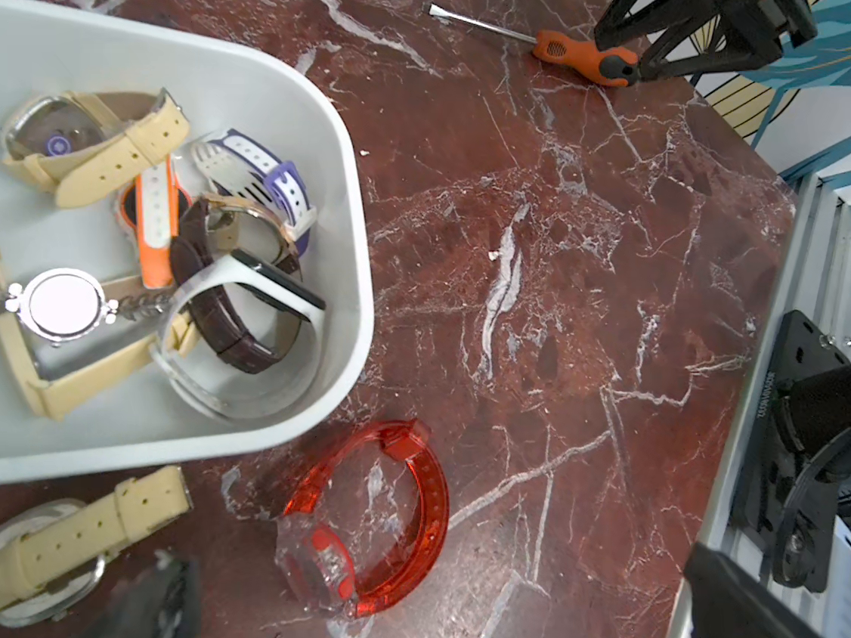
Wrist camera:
To line the gripper up with the red watch at column 314, row 561, it needs to move 4.6 cm left.
Measured against the claw, the beige watch at column 133, row 139 lies left.
The fingertips would draw even with the red watch at column 314, row 561 after a forward move of 6.1 cm.
In the gripper's forward direction, the gap from the tips to the beige watch at column 133, row 139 measures 13.9 cm.
